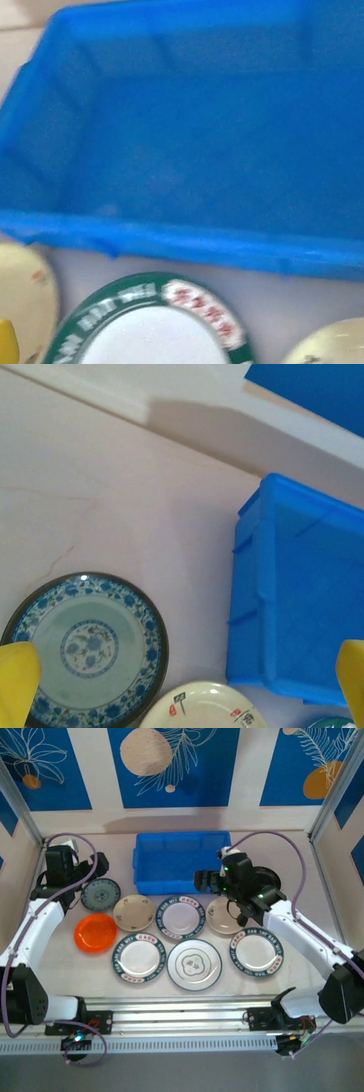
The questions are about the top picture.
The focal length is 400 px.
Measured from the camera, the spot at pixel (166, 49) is 42.6 cm away.
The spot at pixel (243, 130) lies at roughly 39.5 cm from the camera.
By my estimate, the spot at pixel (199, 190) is 37.6 cm from the camera.
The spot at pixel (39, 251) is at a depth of 40.0 cm.
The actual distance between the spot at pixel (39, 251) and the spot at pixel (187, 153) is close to 17.5 cm.
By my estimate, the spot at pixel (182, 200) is 37.7 cm from the camera.
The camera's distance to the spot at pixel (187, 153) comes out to 40.2 cm.
